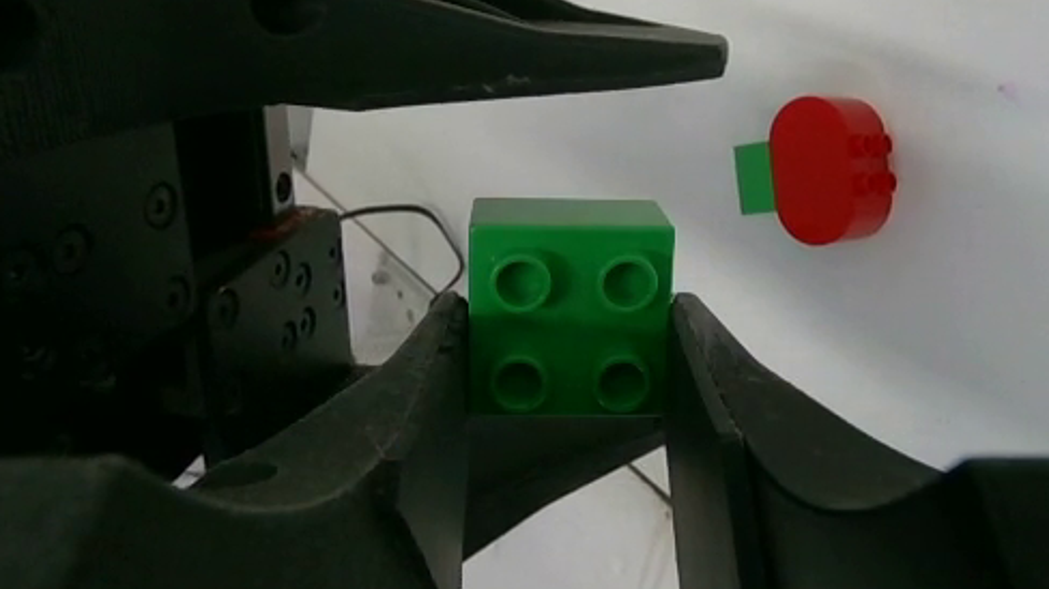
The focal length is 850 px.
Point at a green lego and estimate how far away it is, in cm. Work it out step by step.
Location: (568, 271)
Opposite edges: (471, 307), (669, 307)
Size in pixels = 669 − 471 = 198 px
Actual size ≈ 3.0 cm
Distance from the camera = focal length × actual size / size in pixels = 850 × 3.0 / 198 = 12.9 cm
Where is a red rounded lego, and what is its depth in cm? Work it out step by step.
Location: (826, 142)
Opposite edges: (824, 97), (840, 240)
Size in pixels = √((840 − 824)² + (240 − 97)²) = 144 px
Actual size ≈ 5.9 cm
Distance from the camera = focal length × actual size / size in pixels = 850 × 5.9 / 144 = 34.8 cm
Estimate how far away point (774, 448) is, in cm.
8.0
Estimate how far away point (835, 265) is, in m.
0.380
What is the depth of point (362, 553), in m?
0.064
